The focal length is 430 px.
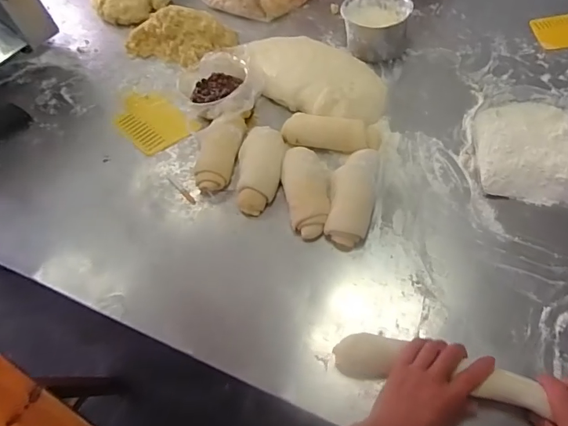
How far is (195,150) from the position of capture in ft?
2.88

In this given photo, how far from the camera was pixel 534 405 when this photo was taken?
1.548 feet

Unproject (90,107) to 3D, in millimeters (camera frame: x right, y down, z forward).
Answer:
(-407, -228, 999)

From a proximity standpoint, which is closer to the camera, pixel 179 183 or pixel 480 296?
pixel 480 296

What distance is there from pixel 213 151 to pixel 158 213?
5.68 inches

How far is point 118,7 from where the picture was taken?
1.18 m

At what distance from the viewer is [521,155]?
675 mm

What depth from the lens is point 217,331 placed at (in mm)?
662

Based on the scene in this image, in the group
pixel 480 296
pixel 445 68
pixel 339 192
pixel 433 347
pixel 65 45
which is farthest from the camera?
pixel 65 45

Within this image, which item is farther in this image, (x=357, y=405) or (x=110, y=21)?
(x=110, y=21)

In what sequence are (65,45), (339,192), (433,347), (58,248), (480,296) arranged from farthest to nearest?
(65,45)
(58,248)
(339,192)
(480,296)
(433,347)

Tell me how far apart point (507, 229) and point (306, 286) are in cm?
33.1

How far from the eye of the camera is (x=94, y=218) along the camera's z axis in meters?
0.81

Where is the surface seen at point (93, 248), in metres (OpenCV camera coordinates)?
(-0.305, 0.057, 0.767)

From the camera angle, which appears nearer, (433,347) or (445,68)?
(433,347)

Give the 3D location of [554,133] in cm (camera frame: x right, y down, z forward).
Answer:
(46.5, -13.7, 67.4)

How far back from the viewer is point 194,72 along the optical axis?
943mm

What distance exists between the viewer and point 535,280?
0.59 meters

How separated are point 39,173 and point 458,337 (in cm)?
81.3

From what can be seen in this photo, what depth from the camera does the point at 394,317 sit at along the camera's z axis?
60.5 cm

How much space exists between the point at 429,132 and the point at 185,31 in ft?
1.98

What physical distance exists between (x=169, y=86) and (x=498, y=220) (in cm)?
75.4

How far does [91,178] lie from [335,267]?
0.50 meters
